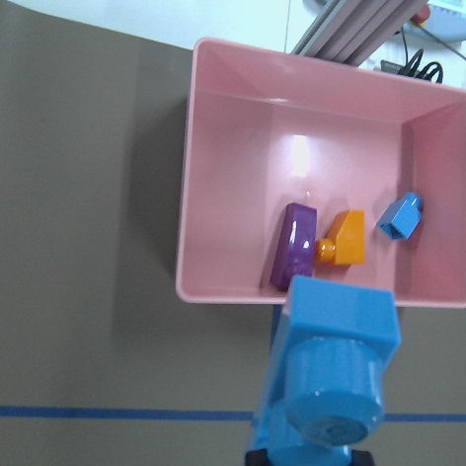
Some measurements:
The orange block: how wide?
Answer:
about 46 mm
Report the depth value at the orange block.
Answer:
about 539 mm
